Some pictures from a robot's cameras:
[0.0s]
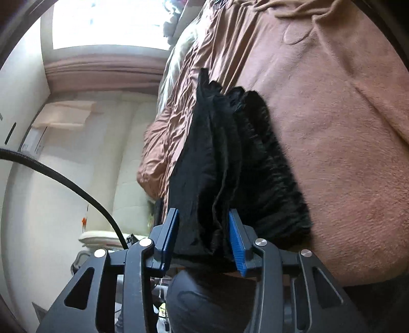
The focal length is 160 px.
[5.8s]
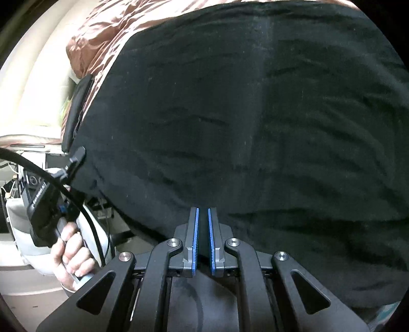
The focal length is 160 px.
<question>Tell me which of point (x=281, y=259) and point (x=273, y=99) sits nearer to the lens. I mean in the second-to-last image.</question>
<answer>Point (x=281, y=259), I think.</answer>
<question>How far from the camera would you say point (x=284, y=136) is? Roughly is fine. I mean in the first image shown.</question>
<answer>The depth is 15 centimetres.</answer>
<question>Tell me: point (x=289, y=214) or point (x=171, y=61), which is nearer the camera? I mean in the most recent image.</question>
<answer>It looks like point (x=289, y=214) is nearer.</answer>
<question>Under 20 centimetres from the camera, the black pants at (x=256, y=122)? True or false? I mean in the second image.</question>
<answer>true</answer>
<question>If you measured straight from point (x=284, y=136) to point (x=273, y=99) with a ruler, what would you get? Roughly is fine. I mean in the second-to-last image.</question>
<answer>Best guess: 5 centimetres.</answer>
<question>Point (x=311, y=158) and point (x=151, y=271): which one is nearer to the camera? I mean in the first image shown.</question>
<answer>Should be point (x=151, y=271).</answer>
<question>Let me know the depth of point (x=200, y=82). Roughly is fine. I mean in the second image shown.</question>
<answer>Approximately 16 centimetres.</answer>
